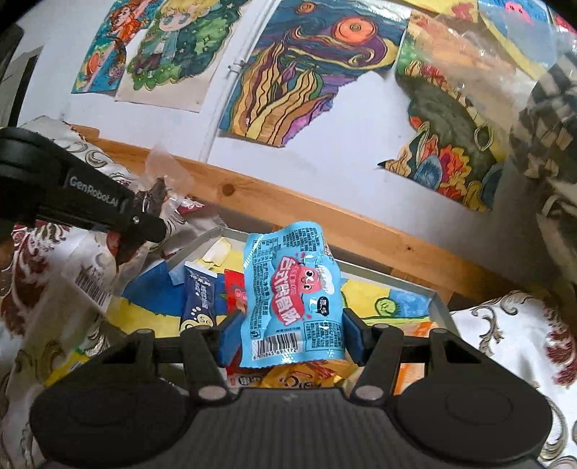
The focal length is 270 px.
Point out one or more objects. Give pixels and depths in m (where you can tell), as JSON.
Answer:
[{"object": "dark blue stick pack", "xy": [198, 299], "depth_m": 0.268}, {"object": "brown snack packet", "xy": [155, 191]}, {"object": "tray", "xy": [437, 303], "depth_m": 0.347}]

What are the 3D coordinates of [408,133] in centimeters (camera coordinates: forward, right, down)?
(40.1, 20.2, -20.3)

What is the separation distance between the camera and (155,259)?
0.29 meters

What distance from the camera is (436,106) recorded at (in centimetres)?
37.5

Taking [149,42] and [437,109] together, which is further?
[149,42]

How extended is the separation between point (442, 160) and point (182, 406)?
0.50m

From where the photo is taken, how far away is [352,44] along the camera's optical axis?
37.5 centimetres

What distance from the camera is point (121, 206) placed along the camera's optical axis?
110 millimetres

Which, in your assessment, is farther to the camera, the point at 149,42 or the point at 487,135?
the point at 149,42

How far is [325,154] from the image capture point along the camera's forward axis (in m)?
0.43

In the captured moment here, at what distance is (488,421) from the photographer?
0.04m

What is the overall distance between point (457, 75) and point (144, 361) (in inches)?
22.47

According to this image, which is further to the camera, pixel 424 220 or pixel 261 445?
pixel 424 220

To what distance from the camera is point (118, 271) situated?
0.787 feet

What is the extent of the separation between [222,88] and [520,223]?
0.64m

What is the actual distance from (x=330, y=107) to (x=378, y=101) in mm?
85

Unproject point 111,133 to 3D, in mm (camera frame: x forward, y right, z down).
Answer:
(471, -417, -271)

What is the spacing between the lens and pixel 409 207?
0.42 meters
